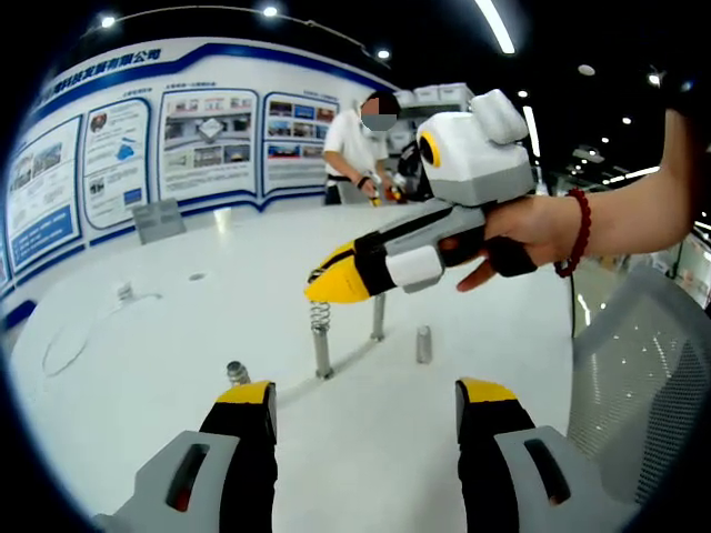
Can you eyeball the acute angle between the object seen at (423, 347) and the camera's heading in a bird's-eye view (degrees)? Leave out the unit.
11
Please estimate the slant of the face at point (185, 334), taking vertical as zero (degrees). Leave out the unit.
90
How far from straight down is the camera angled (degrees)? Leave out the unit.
68
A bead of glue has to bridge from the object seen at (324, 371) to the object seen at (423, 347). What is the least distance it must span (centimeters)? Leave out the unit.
8.8
